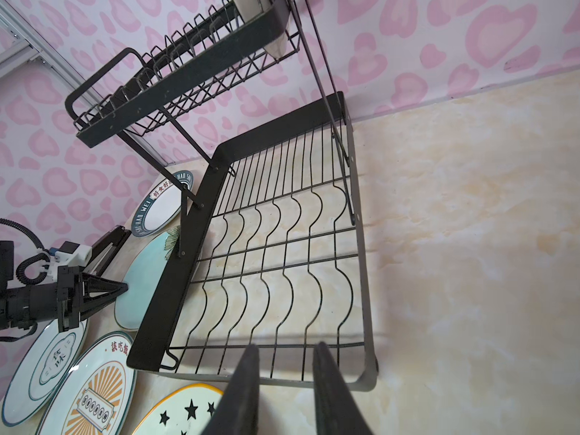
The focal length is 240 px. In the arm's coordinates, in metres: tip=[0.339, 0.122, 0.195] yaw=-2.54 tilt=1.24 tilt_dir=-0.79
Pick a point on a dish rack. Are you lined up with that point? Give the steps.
Dish rack: at (265, 275)
Spot straight below the gripper: (378, 409)
Offset right in the picture ≈ -0.121 m
Offset up in the picture ≈ 0.156 m
Picture right, in the arm's axes = (cos(yaw), sin(yaw)) = (cos(-2.54), sin(-2.54)) = (-0.824, -0.566)
Picture up, in the arm's axes = (-sin(yaw), cos(yaw)) = (0.566, -0.824)
Move = offset right · picture right + offset up · picture up = -0.121 · (-0.824, -0.566) + 0.156 · (0.566, -0.824) = (0.188, -0.060) m
New position = tip + move = (0.339, 0.122) + (0.188, -0.060) = (0.527, 0.062) m
Distance to move = √(0.188² + (-0.060)²) = 0.197 m
Lined up (within 0.02 m)? 0.197 ≥ 0.02, so no
